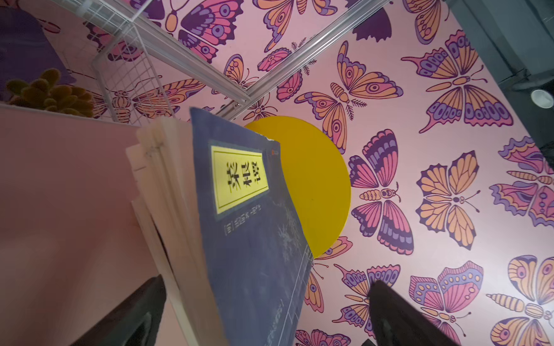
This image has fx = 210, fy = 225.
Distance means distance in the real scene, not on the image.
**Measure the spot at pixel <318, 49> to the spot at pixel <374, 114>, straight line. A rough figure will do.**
About 226 mm

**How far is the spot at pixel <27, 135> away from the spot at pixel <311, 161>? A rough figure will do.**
About 249 mm

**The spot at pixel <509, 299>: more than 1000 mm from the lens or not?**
No

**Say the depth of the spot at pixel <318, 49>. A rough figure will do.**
About 583 mm

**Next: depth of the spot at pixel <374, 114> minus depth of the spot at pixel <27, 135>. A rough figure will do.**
About 478 mm

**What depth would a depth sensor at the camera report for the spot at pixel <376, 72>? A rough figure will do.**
About 571 mm

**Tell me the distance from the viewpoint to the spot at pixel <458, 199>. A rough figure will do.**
About 549 mm

